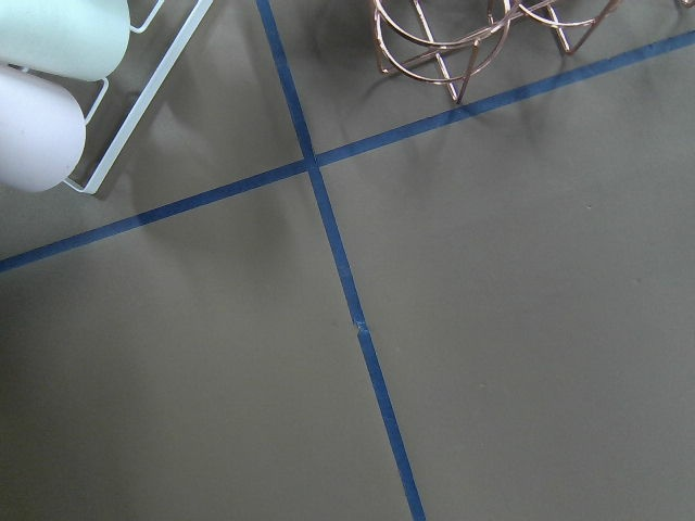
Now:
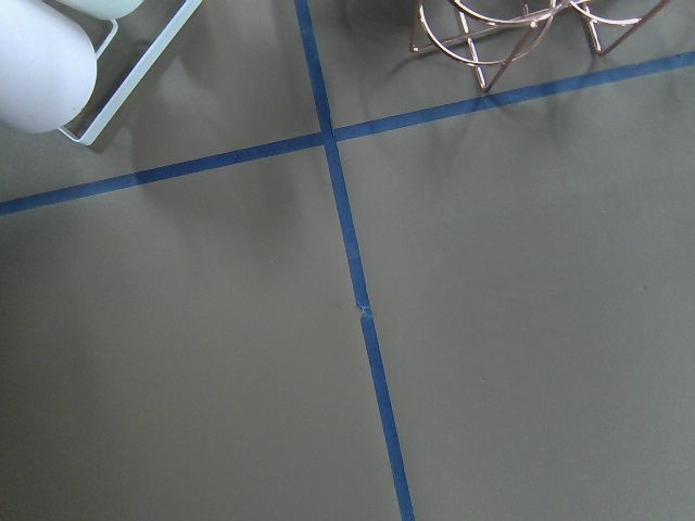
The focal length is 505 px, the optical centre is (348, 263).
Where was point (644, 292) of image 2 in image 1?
[638, 285]
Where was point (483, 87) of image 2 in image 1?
[455, 99]
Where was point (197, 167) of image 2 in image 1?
[192, 204]
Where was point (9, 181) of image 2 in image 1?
[26, 234]
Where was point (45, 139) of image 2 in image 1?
[53, 192]
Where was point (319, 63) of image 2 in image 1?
[296, 94]
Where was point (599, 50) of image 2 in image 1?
[568, 49]
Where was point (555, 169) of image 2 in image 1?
[535, 172]
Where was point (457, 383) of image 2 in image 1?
[458, 390]
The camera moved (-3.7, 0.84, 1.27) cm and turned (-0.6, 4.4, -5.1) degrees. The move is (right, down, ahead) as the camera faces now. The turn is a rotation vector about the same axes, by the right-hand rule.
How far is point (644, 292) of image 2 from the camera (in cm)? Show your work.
In image 1: (638, 285)
Lens distortion: small
With the camera's turn undone = (638, 285) rotated by (0.6, -4.4, 5.1) degrees = (586, 302)
Parallax in x = 586 - 644 = -58 px
Pixels from centre = 586 - 348 = 238 px
Depth = (focal length · move right - pixels from centre · move ahead) / parallax = (505 · (-3.7) - 238 · 1.27) / (-58) = (-1868.5 - 302.26) / (-58) = -2170.76 / (-58) = 37.4 cm
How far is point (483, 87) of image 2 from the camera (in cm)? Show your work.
In image 1: (455, 99)
Lens distortion: small
With the camera's turn undone = (455, 99) rotated by (0.6, -4.4, 5.1) degrees = (430, 104)
Parallax in x = 430 - 483 = -53 px
Pixels from centre = 430 - 348 = 82 px
Depth = (focal length · move right - pixels from centre · move ahead) / parallax = (505 · (-3.7) - 82 · 1.27) / (-53) = (-1868.5 - 104.14) / (-53) = -1972.64 / (-53) = 37.2 cm
